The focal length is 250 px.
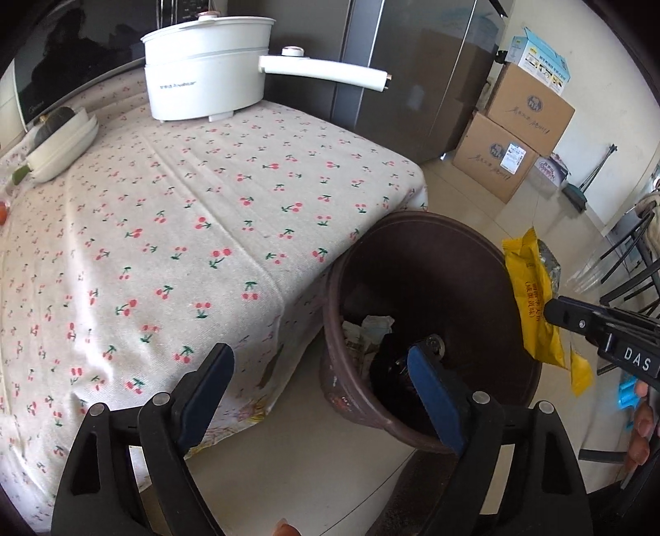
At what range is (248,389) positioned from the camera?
0.719ft

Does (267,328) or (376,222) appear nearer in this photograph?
(267,328)

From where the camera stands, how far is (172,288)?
0.15 m

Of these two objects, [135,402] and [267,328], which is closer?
[135,402]

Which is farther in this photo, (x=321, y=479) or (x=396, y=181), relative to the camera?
(x=321, y=479)

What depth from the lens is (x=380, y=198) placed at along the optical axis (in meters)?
0.23

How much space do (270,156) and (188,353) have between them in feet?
0.74

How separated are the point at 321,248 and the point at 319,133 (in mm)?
223

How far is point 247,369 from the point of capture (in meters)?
0.19

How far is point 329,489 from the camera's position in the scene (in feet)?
1.03

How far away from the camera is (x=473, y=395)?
0.07 m

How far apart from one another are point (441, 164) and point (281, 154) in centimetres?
96.0

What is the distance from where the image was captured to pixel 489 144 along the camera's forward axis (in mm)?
807

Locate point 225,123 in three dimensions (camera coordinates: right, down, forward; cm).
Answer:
(-15.1, -24.1, 31.9)

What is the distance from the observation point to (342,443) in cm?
36.8

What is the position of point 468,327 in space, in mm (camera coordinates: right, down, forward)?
(227, 77, 343)

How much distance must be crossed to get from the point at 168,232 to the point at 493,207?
1122 mm
